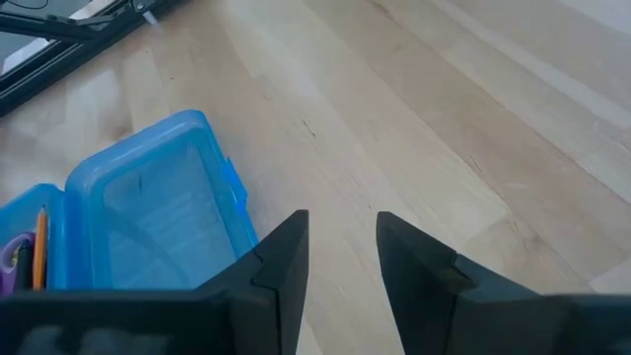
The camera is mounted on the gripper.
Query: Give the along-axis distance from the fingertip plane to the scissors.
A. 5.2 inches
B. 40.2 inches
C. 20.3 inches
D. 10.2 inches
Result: A
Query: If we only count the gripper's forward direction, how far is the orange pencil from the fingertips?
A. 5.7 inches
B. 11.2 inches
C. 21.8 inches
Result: A
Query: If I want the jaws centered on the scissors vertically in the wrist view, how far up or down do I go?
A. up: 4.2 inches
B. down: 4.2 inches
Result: B
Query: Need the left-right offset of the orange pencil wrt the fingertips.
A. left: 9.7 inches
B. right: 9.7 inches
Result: A
